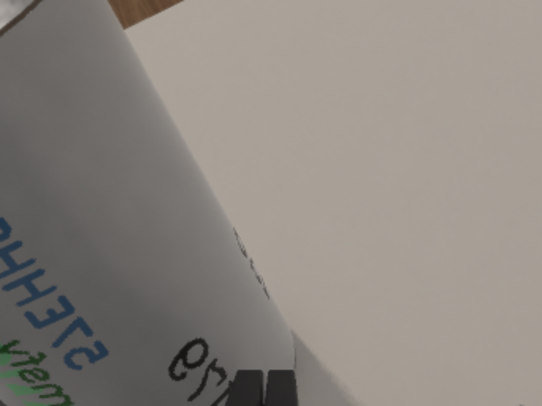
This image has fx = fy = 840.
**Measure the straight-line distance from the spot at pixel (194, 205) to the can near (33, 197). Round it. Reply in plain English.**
roughly 4 cm

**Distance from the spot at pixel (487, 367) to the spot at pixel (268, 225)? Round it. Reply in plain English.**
roughly 9 cm

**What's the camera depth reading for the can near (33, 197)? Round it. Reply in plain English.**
14 cm from the camera.

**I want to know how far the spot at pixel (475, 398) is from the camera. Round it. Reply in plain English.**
Approximately 19 cm.

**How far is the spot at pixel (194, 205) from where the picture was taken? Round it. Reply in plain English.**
Roughly 17 cm.

